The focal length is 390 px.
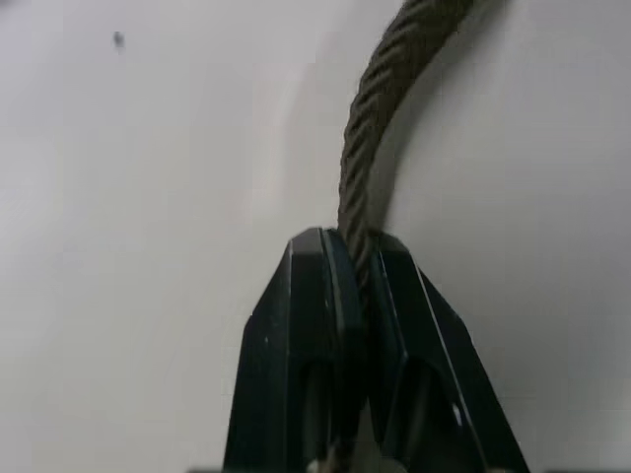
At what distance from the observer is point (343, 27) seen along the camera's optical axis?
90 mm

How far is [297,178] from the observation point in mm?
94

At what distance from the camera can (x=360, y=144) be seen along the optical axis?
85mm

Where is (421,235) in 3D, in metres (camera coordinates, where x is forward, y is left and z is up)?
(0.093, -0.026, 0.000)

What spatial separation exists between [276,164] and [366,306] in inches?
1.71

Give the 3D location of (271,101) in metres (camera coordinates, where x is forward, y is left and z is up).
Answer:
(0.096, 0.010, 0.034)

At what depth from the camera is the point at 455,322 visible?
6.5 cm

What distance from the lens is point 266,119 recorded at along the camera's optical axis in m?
0.097

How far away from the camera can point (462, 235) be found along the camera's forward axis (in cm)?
9.1

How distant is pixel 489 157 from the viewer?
9.1 cm

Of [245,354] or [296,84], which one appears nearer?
[245,354]

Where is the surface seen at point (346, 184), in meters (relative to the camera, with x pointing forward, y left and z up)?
(0.086, -0.007, 0.011)

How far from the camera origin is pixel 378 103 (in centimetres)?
8.4

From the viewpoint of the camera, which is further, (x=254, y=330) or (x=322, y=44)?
(x=322, y=44)

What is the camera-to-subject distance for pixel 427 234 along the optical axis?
92mm

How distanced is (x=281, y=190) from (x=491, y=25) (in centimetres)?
6.3

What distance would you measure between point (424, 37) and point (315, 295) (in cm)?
6.0

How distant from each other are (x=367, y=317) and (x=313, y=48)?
65 mm
